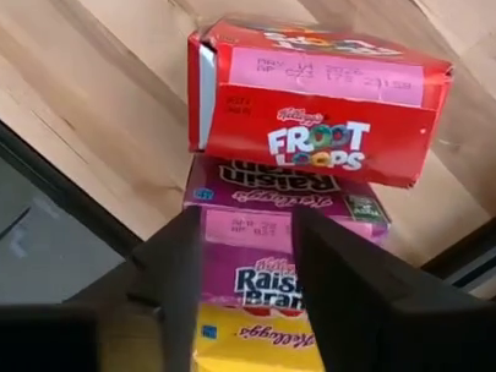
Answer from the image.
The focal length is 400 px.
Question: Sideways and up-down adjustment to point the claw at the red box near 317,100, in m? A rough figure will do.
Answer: 0.02m right and 0.03m up

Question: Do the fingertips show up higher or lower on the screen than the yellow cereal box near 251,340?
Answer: higher

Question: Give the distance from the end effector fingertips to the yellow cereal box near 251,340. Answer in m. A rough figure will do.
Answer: approx. 0.07m

